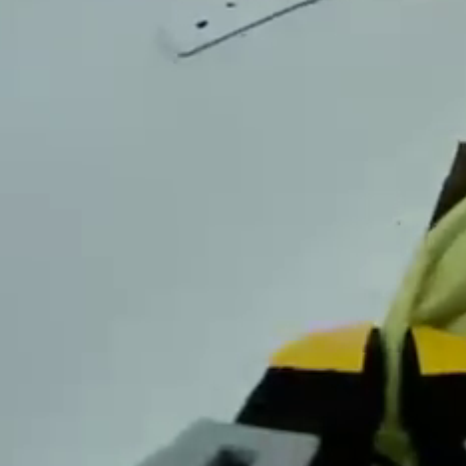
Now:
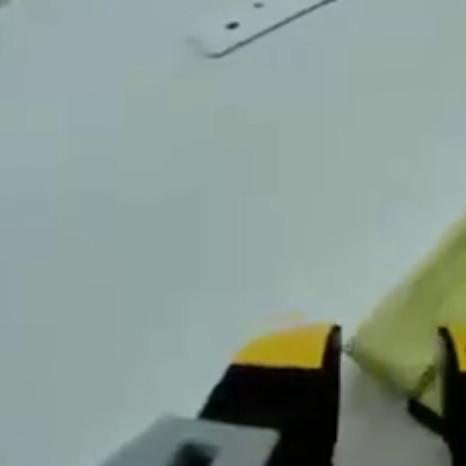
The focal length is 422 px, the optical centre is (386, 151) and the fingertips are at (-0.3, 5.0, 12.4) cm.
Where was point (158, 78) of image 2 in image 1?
[126, 74]
